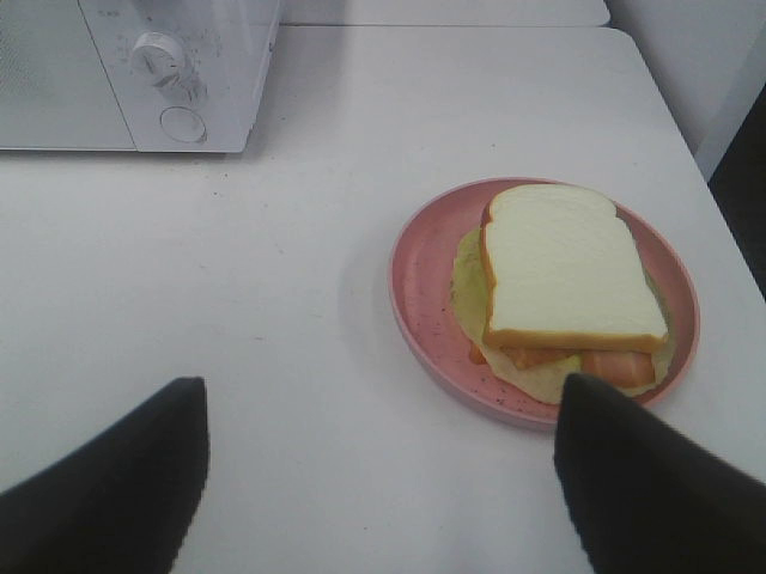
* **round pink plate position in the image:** [418, 281]
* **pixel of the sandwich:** [573, 269]
